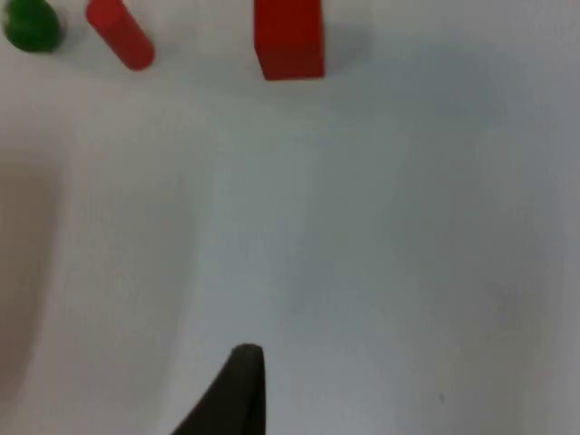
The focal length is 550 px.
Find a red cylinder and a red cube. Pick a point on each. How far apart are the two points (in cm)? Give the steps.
Red cylinder: pixel (120, 34), depth ~ 41.4 cm
Red cube: pixel (290, 38), depth ~ 38.6 cm
Difference in the image plane ~ 12.7 cm
Depth difference = 41.4 - 38.6 = 2.8 cm
Straight-line distance = sqrt(difference in the image plane**2 + depth difference**2) = sqrt(12.7**2 + 2.8**2) = 13.0 cm
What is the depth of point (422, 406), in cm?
36.4
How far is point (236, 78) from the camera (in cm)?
43.6
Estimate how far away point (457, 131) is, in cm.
40.2
